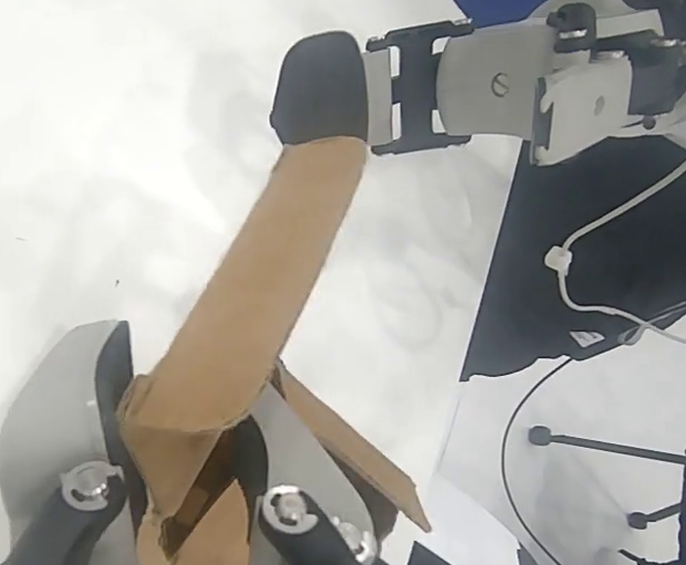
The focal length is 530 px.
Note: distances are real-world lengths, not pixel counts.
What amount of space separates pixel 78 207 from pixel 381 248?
0.205 m

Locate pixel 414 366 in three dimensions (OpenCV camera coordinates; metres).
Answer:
(0.046, 0.055, 0.366)

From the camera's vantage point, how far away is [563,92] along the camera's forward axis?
0.533 ft

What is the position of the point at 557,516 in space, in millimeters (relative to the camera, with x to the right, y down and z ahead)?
(648, 708, 1701)

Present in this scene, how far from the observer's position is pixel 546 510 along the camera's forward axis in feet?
5.498

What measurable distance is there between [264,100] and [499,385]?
1504mm

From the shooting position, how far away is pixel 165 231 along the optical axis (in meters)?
0.267

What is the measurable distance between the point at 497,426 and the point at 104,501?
5.490 feet

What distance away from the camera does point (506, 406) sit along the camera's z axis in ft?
5.551

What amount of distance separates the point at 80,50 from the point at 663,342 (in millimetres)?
2696

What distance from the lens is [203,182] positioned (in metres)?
0.294

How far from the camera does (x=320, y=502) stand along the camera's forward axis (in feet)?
0.302

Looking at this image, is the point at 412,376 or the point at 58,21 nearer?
the point at 58,21

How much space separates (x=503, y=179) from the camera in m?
0.523

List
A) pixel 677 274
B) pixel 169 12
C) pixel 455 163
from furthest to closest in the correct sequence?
pixel 677 274 → pixel 455 163 → pixel 169 12

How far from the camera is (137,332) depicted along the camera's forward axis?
237mm

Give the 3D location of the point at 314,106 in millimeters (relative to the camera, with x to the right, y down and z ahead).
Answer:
(-13, -76, 252)

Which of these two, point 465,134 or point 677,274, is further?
point 677,274

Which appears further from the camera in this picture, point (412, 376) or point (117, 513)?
point (412, 376)

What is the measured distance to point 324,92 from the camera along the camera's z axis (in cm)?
25.1

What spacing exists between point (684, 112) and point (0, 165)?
0.303 m

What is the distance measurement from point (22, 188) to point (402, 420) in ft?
0.833

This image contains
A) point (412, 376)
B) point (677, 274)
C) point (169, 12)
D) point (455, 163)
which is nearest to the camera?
point (169, 12)
